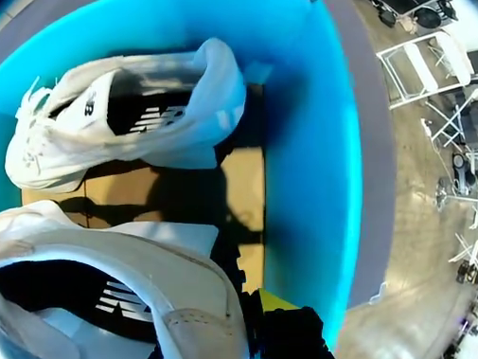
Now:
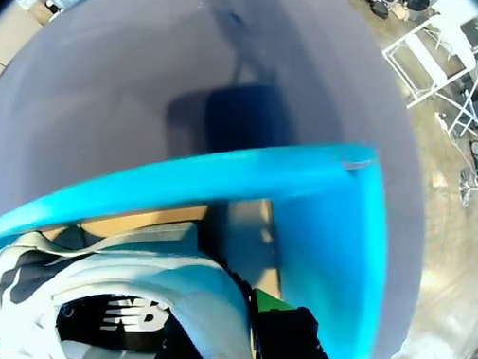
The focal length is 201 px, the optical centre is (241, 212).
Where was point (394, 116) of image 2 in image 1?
[368, 68]
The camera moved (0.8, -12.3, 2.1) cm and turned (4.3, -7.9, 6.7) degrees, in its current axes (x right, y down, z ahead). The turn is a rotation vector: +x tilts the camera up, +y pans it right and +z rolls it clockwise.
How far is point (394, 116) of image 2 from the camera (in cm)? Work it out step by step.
Match in image 1: (368, 68)
Lens distortion: too large to triangulate
Depth by eye ≈ 18.9 cm
